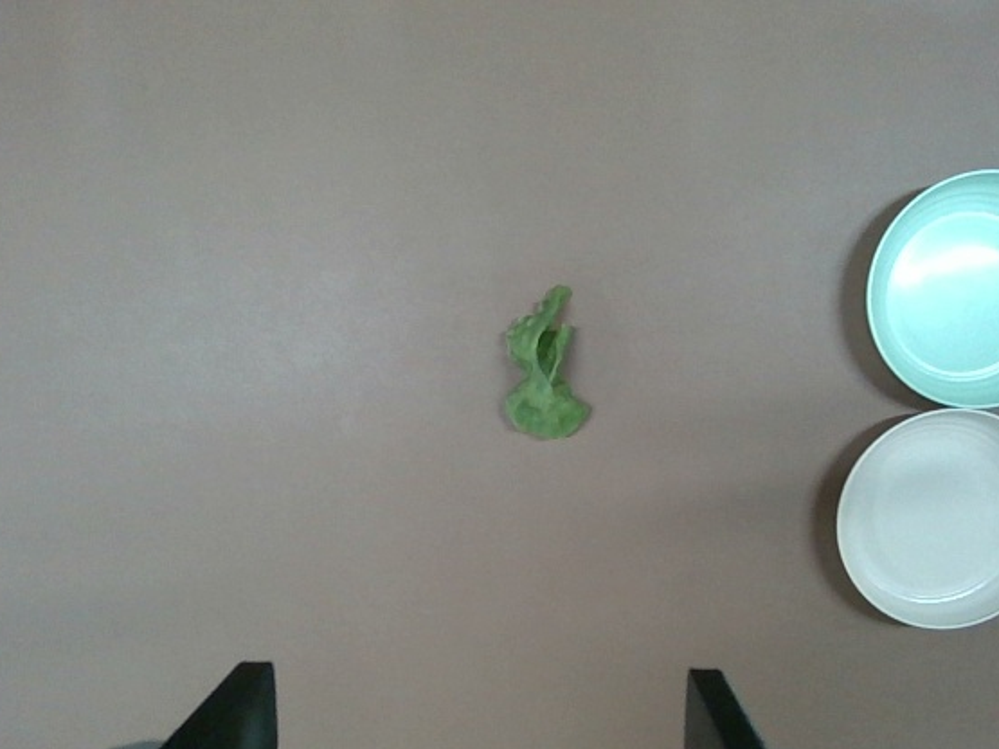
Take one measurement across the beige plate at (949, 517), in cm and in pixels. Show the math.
True size ≈ 19.7 cm
Edge pixels: (949, 411), (949, 629)
Apparent size = 629 - 411 = 218 px
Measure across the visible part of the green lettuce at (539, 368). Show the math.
True size ≈ 11.1 cm
Edge pixels: (531, 312), (551, 438)
Apparent size = √((551 - 531)² + (438 - 312)²) = 128 px
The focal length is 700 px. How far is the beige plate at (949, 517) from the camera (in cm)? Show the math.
Distance from the camera = focal length · true size / apparent size = 700 · 19.7 / 218 = 63.3 cm
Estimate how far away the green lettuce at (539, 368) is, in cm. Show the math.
Distance from the camera = focal length · true size / apparent size = 700 · 11.1 / 128 = 60.7 cm
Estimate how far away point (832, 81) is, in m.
0.59
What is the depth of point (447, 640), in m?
0.65
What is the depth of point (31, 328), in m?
0.61
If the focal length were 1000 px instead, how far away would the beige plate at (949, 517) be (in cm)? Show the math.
Distance from the camera = focal length · true size / apparent size = 1000 · 19.7 / 218 = 90.4 cm
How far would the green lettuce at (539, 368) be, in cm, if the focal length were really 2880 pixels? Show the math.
Distance from the camera = focal length · true size / apparent size = 2880 · 11.1 / 128 = 249.8 cm
